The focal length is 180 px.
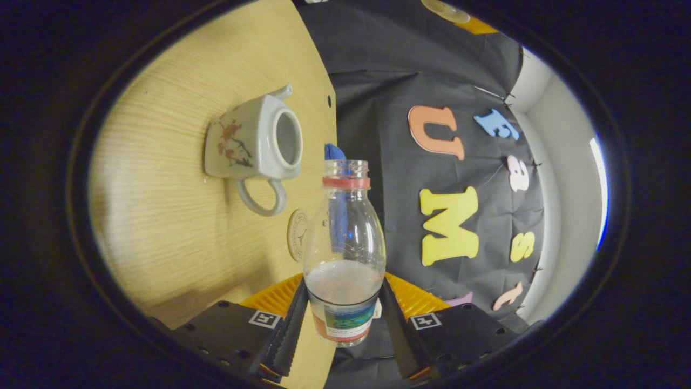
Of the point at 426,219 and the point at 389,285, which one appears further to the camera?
the point at 426,219

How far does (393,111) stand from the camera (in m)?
0.753

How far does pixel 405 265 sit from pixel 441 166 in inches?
20.94

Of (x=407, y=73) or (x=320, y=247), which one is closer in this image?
(x=320, y=247)

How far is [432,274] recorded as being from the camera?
2.083 ft

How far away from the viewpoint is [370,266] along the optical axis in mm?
102

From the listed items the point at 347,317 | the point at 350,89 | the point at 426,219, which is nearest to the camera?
the point at 347,317

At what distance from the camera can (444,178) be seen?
0.708 metres

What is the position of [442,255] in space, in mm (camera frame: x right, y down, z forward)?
(422, 289, 648)

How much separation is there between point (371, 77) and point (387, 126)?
0.422 m

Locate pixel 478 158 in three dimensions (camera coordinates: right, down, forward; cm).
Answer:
(70.7, -24.5, 71.8)

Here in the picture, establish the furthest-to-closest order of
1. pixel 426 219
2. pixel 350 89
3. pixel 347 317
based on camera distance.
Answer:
pixel 350 89 → pixel 426 219 → pixel 347 317

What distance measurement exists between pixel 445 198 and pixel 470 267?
0.419 meters

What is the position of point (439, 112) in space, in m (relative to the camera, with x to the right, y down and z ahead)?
(0.505, -0.539, 0.750)

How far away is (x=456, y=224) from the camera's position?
66.9 centimetres

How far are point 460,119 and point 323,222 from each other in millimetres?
1075

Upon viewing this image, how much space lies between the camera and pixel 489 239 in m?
0.644

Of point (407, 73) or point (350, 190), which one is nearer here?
point (350, 190)

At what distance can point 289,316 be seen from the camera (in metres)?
0.071

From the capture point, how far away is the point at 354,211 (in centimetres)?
10.6

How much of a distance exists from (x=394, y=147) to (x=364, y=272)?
0.736m

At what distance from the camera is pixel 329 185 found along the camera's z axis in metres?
0.107

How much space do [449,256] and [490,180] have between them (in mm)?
516
